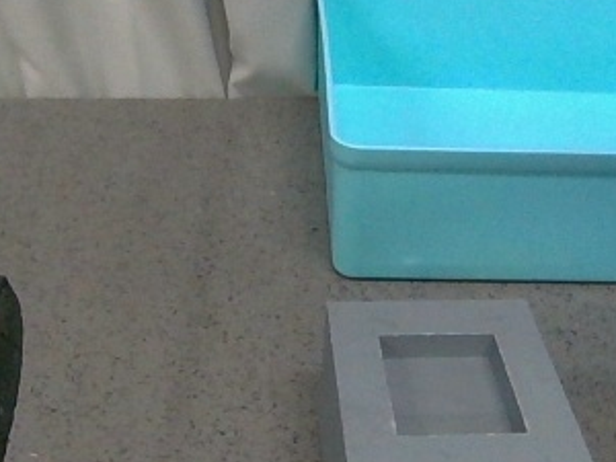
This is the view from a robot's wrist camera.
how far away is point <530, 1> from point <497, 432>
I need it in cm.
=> 39.3 centimeters.
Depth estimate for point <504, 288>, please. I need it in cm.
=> 48.9 centimeters.
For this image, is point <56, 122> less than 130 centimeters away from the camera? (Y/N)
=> Y.
